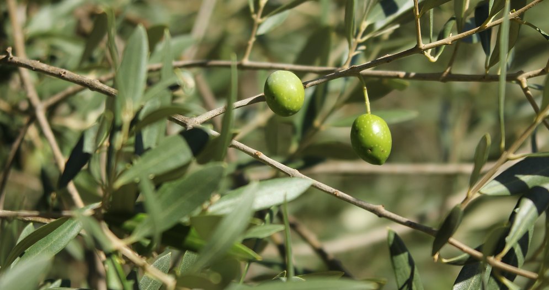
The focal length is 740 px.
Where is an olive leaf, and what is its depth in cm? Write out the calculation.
Location: (447, 229)
Opposite edges: (431, 254), (460, 207)
Apparent size = √((460 − 431)² + (254 − 207)²) = 55 px
Actual size ≈ 2.3 cm
Depth = focal length × actual size / apparent size = 740 × 2.3 / 55 = 30.9 cm
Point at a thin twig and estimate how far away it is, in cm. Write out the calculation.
Location: (361, 204)
Opposite edges: (171, 118), (535, 278)
Apparent size = √((535 − 171)² + (278 − 118)²) = 398 px
Actual size ≈ 16.1 cm
Depth = focal length × actual size / apparent size = 740 × 16.1 / 398 = 29.9 cm
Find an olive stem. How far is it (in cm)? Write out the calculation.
Location: (365, 93)
Opposite edges: (359, 73), (369, 113)
Apparent size = √((369 − 359)² + (113 − 73)²) = 41 px
Actual size ≈ 1.8 cm
Depth = focal length × actual size / apparent size = 740 × 1.8 / 41 = 32.5 cm
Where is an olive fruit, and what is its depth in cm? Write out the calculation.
Location: (371, 138)
Opposite edges: (362, 114), (379, 165)
Apparent size = √((379 − 362)² + (165 − 114)²) = 54 px
Actual size ≈ 2.2 cm
Depth = focal length × actual size / apparent size = 740 × 2.2 / 54 = 30.1 cm
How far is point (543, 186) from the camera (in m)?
0.313
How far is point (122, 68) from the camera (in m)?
0.284
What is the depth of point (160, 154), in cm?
27.2
